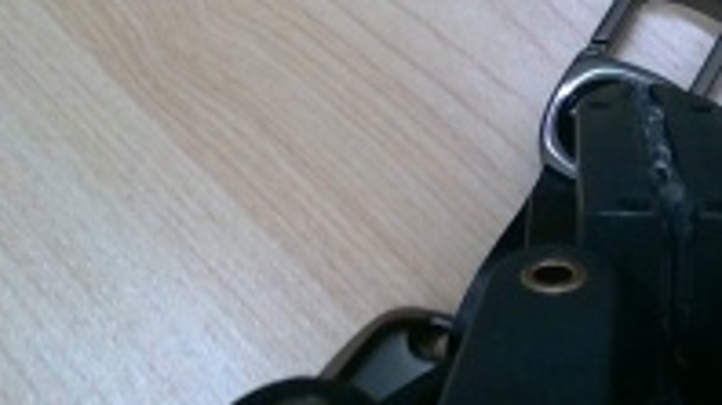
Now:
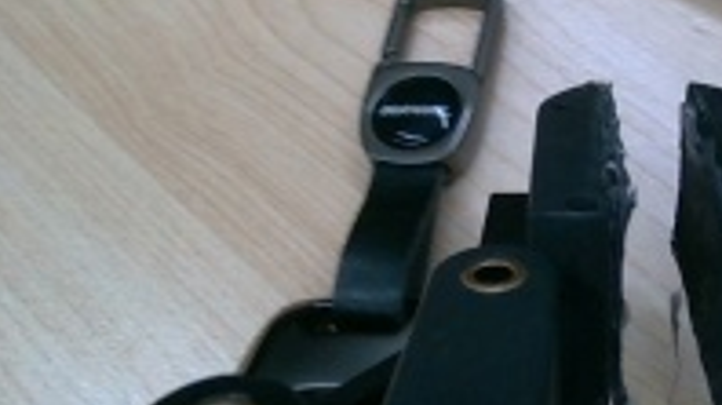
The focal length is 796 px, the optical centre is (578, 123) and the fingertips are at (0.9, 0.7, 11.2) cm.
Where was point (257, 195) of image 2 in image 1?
[277, 154]
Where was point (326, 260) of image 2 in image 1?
[352, 232]
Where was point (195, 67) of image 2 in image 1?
[210, 7]
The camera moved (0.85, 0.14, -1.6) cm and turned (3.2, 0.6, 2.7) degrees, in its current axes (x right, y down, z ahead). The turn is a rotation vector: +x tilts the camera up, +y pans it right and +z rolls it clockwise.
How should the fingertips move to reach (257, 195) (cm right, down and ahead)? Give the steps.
Match in image 1: (277, 154)
Lens distortion: small
Without the rotation = (277, 154) rotated by (-3.2, -0.6, -2.7) degrees = (269, 213)
Disparity in y = 213 − 195 = 18 px
Pixels from centre = 213 − 123 = 90 px
Depth = (focal length × move down − pixels from centre × move ahead) ÷ disparity = (796 × 0.14 − 90 × (-1.6)) ÷ 18 = (111.44 − (-144)) ÷ 18 = 255.44 ÷ 18 = 14.2 cm
Right of the camera = (x − centre x) × depth ÷ focal length = (257 − 578) × 14.2 ÷ 796 = -5.7 cm
Down from the camera = (y − centre y) × depth ÷ focal length = (195 − 123) × 14.2 ÷ 796 = 1.3 cm
Offset = (right, down, depth) − fingertips = (-5.7, 1.3, 14.2) − (0.9, 0.7, 11.2) = (-6.6, 0.6, 3.0) cm
If I closed now, would that point be between the fingertips? no
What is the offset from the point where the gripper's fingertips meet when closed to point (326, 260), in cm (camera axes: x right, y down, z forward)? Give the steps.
Match in image 1: (352, 232)
Lens distortion: small
Without the rotation = (352, 232) rotated by (-3.2, -0.6, -2.7) degrees = (347, 289)
Disparity in y = 289 − 260 = 29 px
Pixels from centre = 289 − 123 = 166 px
Depth = (focal length × move down − pixels from centre × move ahead) ÷ disparity = (796 × 0.14 − 166 × (-1.6)) ÷ 29 = (111.44 − (-265.6)) ÷ 29 = 377.04 ÷ 29 = 13.0 cm
Right of the camera = (x − centre x) × depth ÷ focal length = (326 − 578) × 13.0 ÷ 796 = -4.1 cm
Down from the camera = (y − centre y) × depth ÷ focal length = (260 − 123) × 13.0 ÷ 796 = 2.2 cm
Offset = (right, down, depth) − fingertips = (-4.1, 2.2, 13.0) − (0.9, 0.7, 11.2) = (-5.0, 1.5, 1.8) cm
If I closed now, would that point be between the fingertips? no
